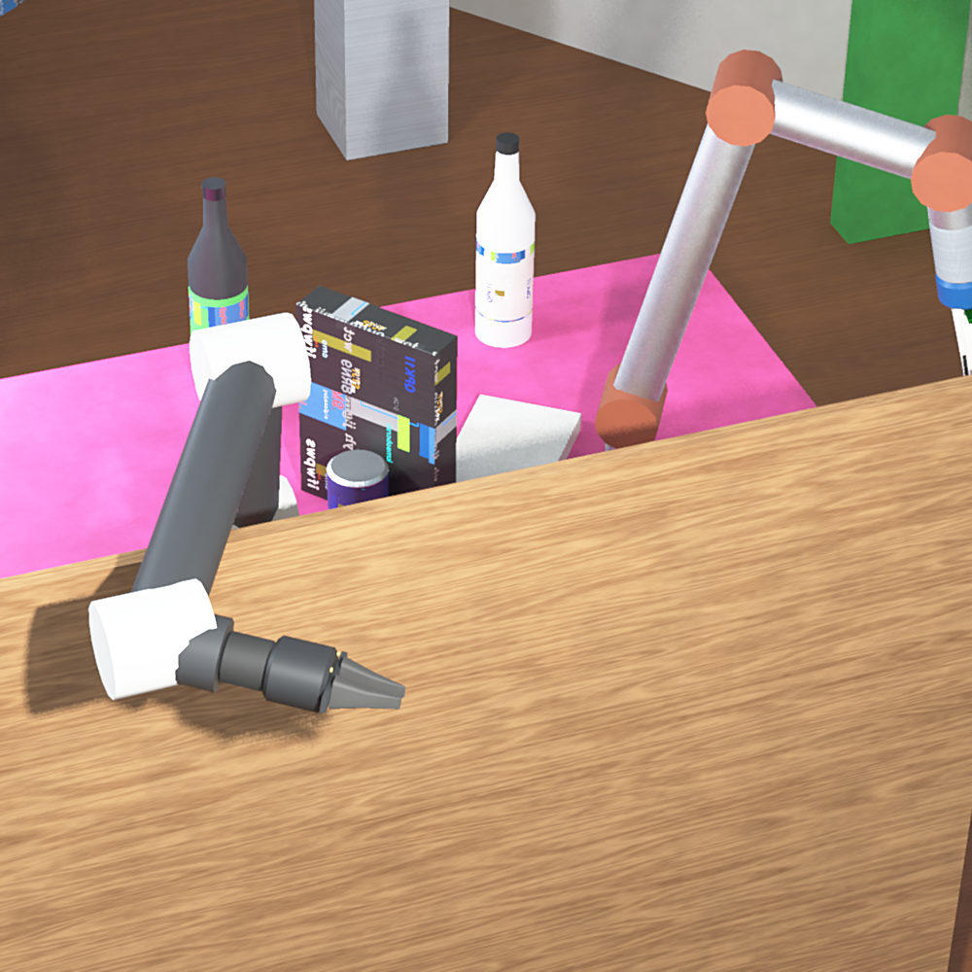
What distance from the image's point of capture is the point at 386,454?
3652 millimetres

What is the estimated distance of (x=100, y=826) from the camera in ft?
10.666

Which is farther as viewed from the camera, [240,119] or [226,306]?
[240,119]

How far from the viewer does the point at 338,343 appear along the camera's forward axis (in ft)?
11.803

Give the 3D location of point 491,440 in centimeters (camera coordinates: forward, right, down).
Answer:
(381.8, 0.7, -5.7)

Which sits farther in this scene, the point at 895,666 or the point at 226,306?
the point at 226,306

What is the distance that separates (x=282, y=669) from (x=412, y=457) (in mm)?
781

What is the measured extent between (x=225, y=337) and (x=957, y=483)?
85.8 cm

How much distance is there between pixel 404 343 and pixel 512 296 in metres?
0.474

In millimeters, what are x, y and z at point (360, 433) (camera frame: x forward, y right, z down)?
(3658, -153, -65)

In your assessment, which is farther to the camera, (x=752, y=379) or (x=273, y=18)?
(x=273, y=18)

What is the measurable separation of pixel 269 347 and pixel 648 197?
9.530 feet

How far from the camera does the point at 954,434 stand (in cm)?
336.7

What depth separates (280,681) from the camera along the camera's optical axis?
9.470 ft

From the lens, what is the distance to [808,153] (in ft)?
20.200

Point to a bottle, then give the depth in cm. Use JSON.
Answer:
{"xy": [504, 254], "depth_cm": 394.4}

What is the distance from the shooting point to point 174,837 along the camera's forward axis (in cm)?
329.9

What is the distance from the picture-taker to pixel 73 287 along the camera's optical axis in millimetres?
5715
